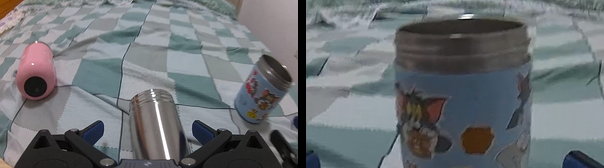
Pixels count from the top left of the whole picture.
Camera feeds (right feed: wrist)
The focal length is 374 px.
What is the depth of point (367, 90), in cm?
43.4
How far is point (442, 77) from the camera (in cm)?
18.3
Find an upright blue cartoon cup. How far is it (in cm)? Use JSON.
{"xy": [464, 125], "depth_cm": 18.2}
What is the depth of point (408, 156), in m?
0.205
